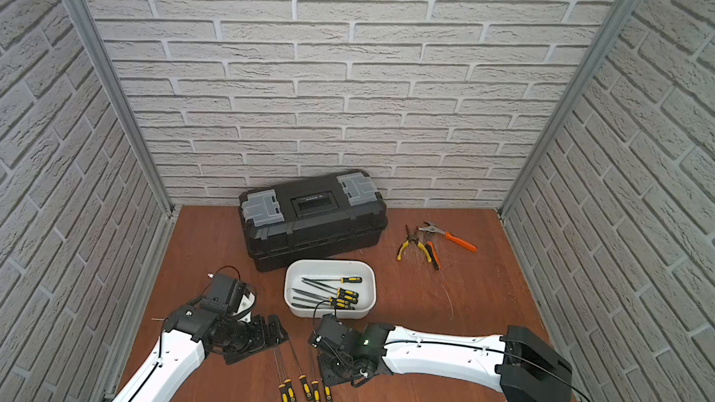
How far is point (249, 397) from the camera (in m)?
0.844
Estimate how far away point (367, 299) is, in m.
1.002
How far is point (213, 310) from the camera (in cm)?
61.9
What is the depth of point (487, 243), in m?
1.138
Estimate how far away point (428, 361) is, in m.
0.523
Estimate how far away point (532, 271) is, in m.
1.123
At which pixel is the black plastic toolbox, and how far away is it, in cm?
(316, 218), 97.0 cm
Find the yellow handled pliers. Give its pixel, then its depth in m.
(413, 238), 1.147 m
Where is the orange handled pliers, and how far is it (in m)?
(429, 228), 1.168 m
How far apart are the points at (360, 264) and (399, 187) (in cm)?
35.5
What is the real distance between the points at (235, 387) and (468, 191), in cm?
95.9
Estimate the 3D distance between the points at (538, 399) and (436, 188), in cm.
87.2
